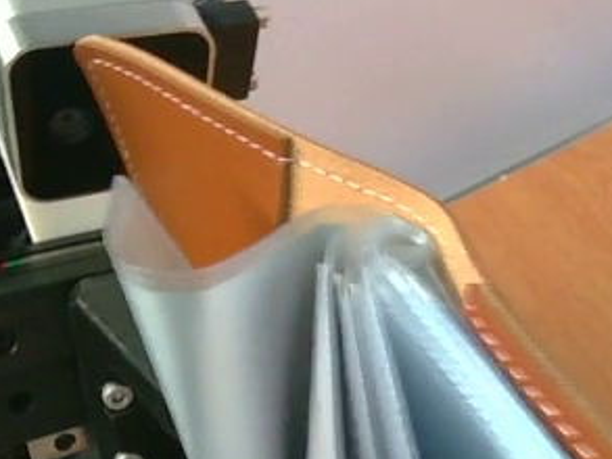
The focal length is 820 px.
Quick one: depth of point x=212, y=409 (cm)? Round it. about 11 cm
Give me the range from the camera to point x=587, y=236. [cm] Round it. about 61 cm
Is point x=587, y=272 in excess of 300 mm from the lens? yes
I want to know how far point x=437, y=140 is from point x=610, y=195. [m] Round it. about 0.18 m
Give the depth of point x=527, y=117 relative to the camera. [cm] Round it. about 76 cm
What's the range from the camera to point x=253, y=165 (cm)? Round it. about 12 cm
